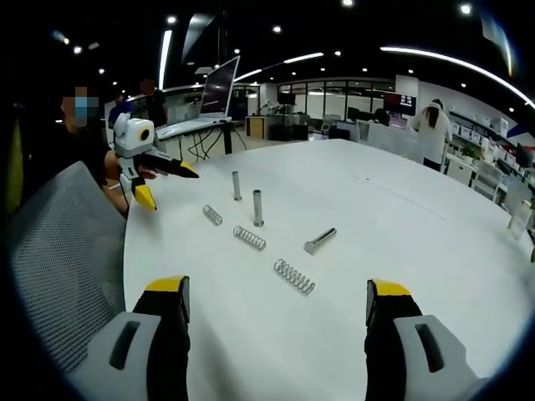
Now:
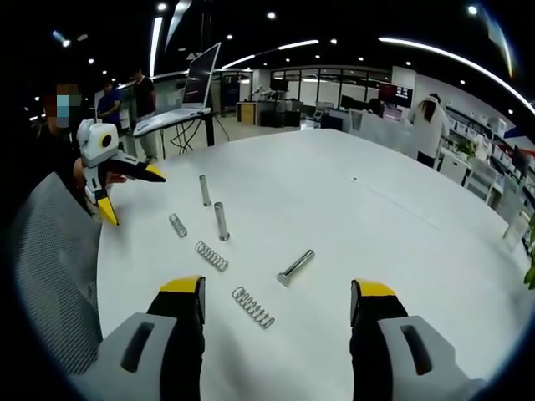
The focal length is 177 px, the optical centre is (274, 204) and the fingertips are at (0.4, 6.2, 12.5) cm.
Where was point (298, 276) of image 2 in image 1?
[323, 247]
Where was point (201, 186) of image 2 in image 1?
[234, 182]
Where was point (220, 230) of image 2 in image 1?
[256, 217]
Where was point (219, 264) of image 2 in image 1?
[258, 243]
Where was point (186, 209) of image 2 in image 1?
[218, 202]
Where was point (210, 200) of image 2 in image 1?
[240, 195]
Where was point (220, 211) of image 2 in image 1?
[258, 198]
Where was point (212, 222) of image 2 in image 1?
[246, 212]
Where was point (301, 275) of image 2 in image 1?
[325, 246]
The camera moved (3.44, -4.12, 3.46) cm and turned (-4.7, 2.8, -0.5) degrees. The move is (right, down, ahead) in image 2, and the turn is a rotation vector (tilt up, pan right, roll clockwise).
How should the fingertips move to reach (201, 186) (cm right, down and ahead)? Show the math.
In image 1: (234, 182)
Lens distortion: too large to triangulate
Depth: about 29.2 cm
Right of the camera: about -12.7 cm
Down from the camera: about -3.1 cm
Offset = (right, down, depth) - fingertips = (-12.7, -3.1, 29.2) - (0.4, 6.2, 12.5) = (-13.1, -9.3, 16.7) cm
Between the fingers? no
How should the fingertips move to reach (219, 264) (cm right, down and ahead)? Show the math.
In image 1: (258, 243)
Lens distortion: too large to triangulate
Depth: about 20.2 cm
Right of the camera: about -6.8 cm
Down from the camera: about 7.4 cm
Offset = (right, down, depth) - fingertips = (-6.8, 7.4, 20.2) - (0.4, 6.2, 12.5) = (-7.2, 1.2, 7.7) cm
Between the fingers? no
